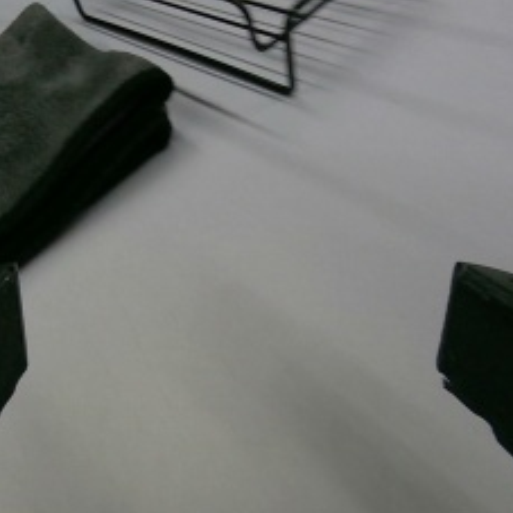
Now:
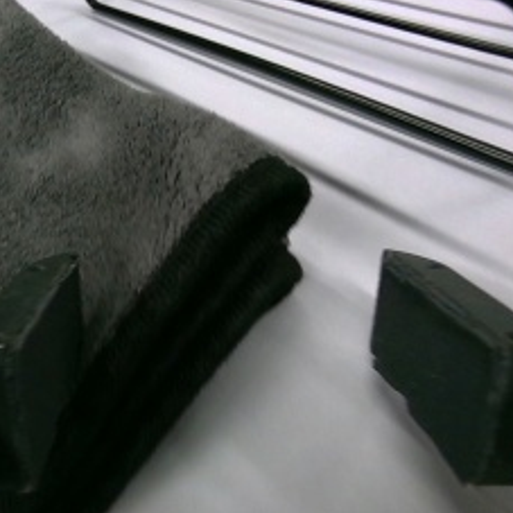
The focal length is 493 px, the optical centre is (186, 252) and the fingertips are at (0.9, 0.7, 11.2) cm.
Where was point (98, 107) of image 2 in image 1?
[85, 61]
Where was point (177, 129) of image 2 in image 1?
[116, 61]
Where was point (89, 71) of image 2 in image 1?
[81, 44]
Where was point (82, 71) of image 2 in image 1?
[78, 43]
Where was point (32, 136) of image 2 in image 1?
[49, 74]
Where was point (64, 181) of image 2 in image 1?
[64, 92]
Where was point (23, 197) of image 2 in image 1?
[42, 99]
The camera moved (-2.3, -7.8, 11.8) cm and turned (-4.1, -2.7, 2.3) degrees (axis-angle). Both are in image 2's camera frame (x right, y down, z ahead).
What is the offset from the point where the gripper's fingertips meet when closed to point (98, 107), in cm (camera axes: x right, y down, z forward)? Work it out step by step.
Same point in image 1: (85, 61)
Lens distortion: small
With the camera's turn undone = (85, 61) rotated by (4.1, 2.7, -2.3) degrees = (98, 25)
Shift in y = 25 - 107 = -82 px
Pixels from centre = 25 - 252 = -227 px
Depth = (focal length · move down - pixels from centre · move ahead) / shift = (493 · (-7.8) - (-227) · 11.8) / (-82) = (-3845.4 - (-2678.6)) / (-82) = -1166.8 / (-82) = 14.2 cm
Right of the camera = (x - centre x) · depth / focal length = (98 - 186) · 14.2 / 493 = -2.5 cm
Down from the camera = (y - centre y) · depth / focal length = (107 - 252) · 14.2 / 493 = -4.2 cm
Offset = (right, down, depth) - fingertips = (-2.5, -4.2, 14.2) - (0.9, 0.7, 11.2) = (-3.4, -4.9, 3.0) cm
Between the fingers? no
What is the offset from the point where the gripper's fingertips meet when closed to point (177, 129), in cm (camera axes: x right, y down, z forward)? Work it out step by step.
Same point in image 1: (116, 61)
Lens distortion: small
With the camera's turn undone = (116, 61) rotated by (4.1, 2.7, -2.3) degrees = (129, 23)
Shift in y = 23 - 129 = -106 px
Pixels from centre = 23 - 252 = -229 px
Depth = (focal length · move down - pixels from centre · move ahead) / shift = (493 · (-7.8) - (-229) · 11.8) / (-106) = (-3845.4 - (-2702.2)) / (-106) = -1143.2 / (-106) = 10.8 cm
Right of the camera = (x - centre x) · depth / focal length = (177 - 186) · 10.8 / 493 = -0.2 cm
Down from the camera = (y - centre y) · depth / focal length = (129 - 252) · 10.8 / 493 = -2.7 cm
Offset = (right, down, depth) - fingertips = (-0.2, -2.7, 10.8) - (0.9, 0.7, 11.2) = (-1.1, -3.4, -0.4) cm
Between the fingers? no
